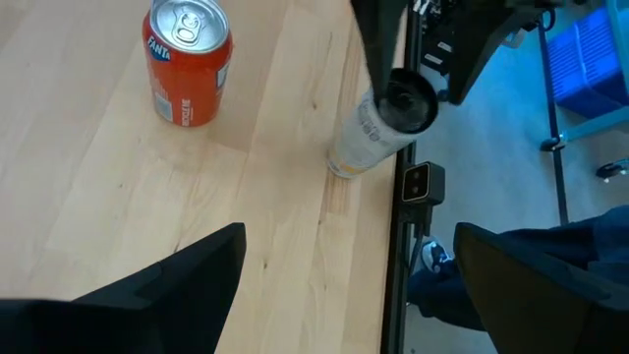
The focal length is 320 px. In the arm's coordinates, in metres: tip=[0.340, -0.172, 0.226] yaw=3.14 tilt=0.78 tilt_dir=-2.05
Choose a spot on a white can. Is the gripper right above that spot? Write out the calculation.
White can: at (368, 141)
Where the gripper would land: (231, 270)
Gap right in the image ≈ 0.095 m
Gap up in the image ≈ 0.109 m
Image right, in the arm's axes = (cos(yaw), sin(yaw)) = (cos(3.14), sin(3.14)) = (-1.000, 0.002)
Image up, in the arm's axes = (-sin(yaw), cos(yaw)) = (-0.002, -1.000)
Move = gap right × image right + gap up × image up = 0.095 × (-1.000, 0.002) + 0.109 × (-0.002, -1.000) = (-0.095, -0.109) m
Goal = tip + move = (0.340, -0.172) + (-0.095, -0.109) = (0.245, -0.281) m
Distance to move = √((-0.095)² + (-0.109)²) = 0.145 m
Lined up (within 0.02 m)? 0.145 ≥ 0.02, so no
